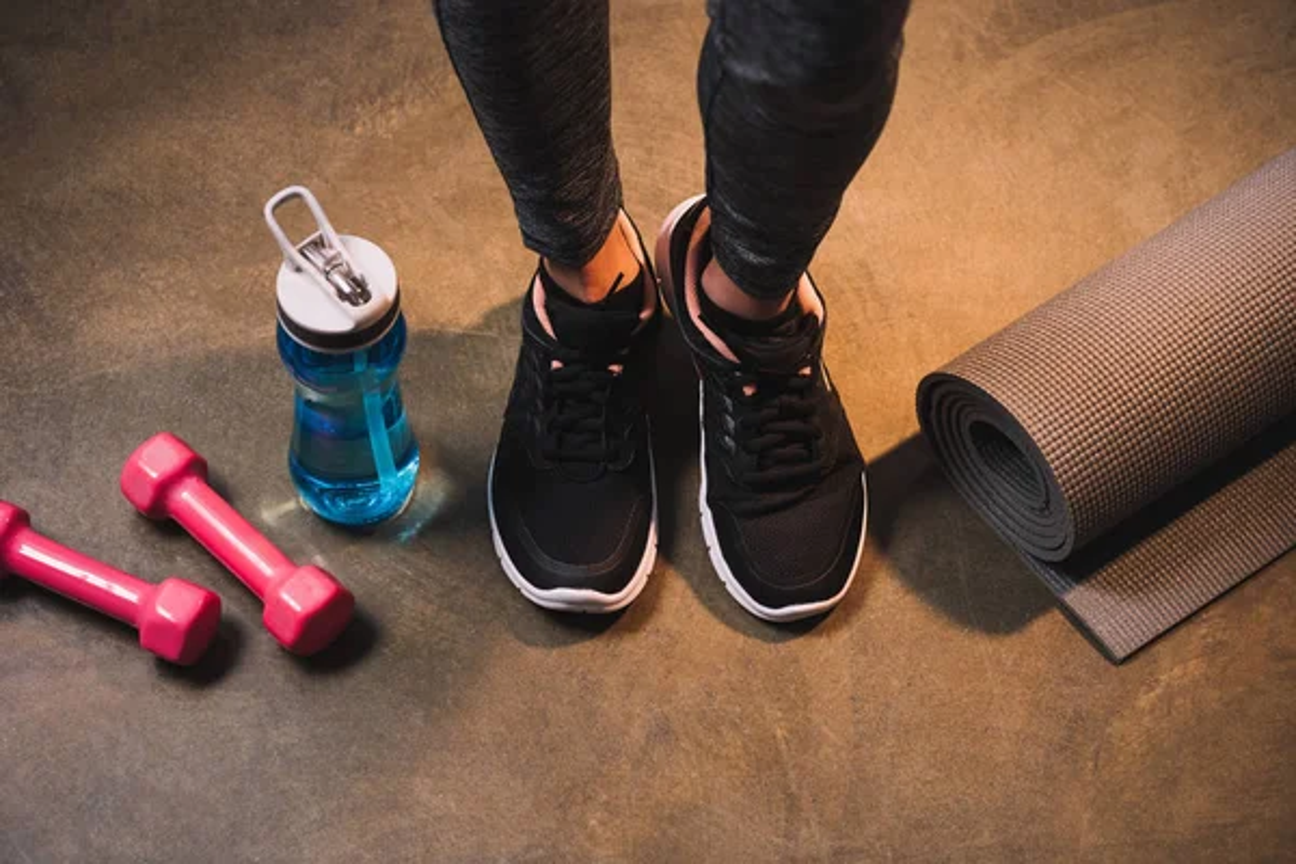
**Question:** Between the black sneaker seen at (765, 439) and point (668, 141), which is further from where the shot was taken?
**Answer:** Point (668, 141).

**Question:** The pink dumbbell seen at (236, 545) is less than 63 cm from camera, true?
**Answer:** Nope.

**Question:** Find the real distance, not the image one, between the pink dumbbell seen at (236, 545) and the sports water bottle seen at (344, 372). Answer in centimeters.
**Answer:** ~12.9 cm.

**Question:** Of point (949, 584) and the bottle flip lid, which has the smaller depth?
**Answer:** The bottle flip lid.

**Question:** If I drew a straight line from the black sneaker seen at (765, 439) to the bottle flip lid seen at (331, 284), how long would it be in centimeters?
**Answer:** ~27.6 cm.

